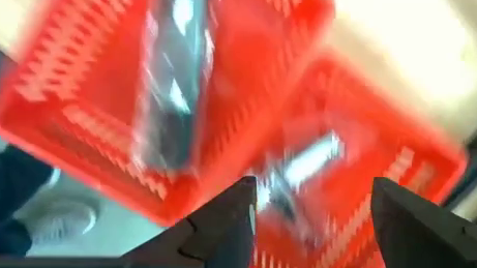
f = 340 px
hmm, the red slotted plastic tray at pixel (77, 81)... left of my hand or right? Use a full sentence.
To reach the red slotted plastic tray at pixel (77, 81), the hand has to go left.
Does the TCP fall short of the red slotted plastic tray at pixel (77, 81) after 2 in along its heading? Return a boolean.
True
